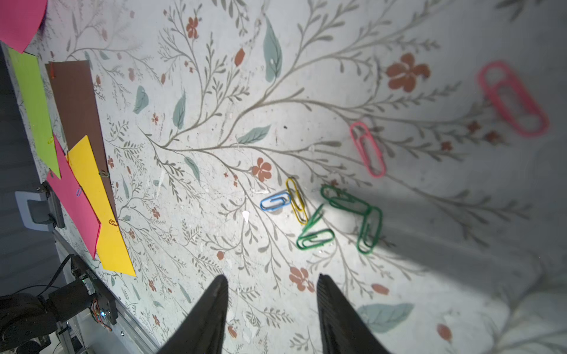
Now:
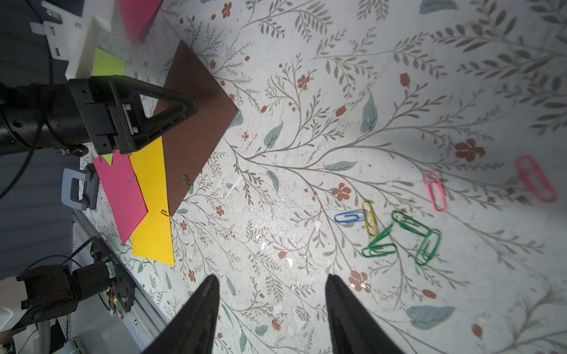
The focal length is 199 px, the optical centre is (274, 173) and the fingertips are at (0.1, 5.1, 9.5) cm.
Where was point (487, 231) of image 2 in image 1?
[445, 196]
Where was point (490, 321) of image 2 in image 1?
[461, 320]
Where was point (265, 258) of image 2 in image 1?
[207, 261]
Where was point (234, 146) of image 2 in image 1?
[148, 134]
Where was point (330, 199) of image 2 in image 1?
[252, 182]
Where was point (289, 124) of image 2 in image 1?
[191, 92]
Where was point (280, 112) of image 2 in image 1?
[179, 78]
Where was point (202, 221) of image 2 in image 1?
[144, 226]
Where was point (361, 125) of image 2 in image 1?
[265, 71]
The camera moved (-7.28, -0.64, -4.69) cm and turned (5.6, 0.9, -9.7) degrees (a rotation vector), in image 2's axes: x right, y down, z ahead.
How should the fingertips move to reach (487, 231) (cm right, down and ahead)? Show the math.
Match in image 1: (445, 196)
Lens distortion: small
Corrected for the turn = (445, 196) rotated by (-5.6, -0.9, 9.7) degrees = (436, 244)
Disparity in x = 436 − 487 = -51 px
Pixels from centre = 436 − 274 = 162 px
Depth = (focal length × move right − pixels from centre × move ahead) / disparity = (199 × (-7.28) − 162 × (-4.69)) / (-51) = (-1448.72 − (-759.78)) / (-51) = -688.94 / (-51) = 13.5 cm
Right of the camera ≈ 14.5 cm
Down from the camera ≈ 3.7 cm
From the fingertips = (right, down, depth) − fingertips = (14.5, 3.7, 13.5) − (0.1, 5.1, 9.5) = (14.4, -1.4, 4.0) cm
Between the fingers? no
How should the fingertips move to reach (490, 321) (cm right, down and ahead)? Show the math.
Match in image 1: (461, 320)
Lens distortion: small
Corrected for the turn = (461, 320) rotated by (-5.6, -0.9, 9.7) degrees = (441, 383)
Disparity in y = 383 − 321 = 62 px
Pixels from centre = 383 − 173 = 210 px
Depth = (focal length × move down − pixels from centre × move ahead) / disparity = (199 × (-0.64) − 210 × (-4.69)) / 62 = (-127.36 − (-984.9)) / 62 = 857.54 / 62 = 13.8 cm
Right of the camera ≈ 15.0 cm
Down from the camera ≈ 9.6 cm
From the fingertips = (right, down, depth) − fingertips = (15.0, 9.6, 13.8) − (0.1, 5.1, 9.5) = (14.9, 4.5, 4.3) cm
Between the fingers? no
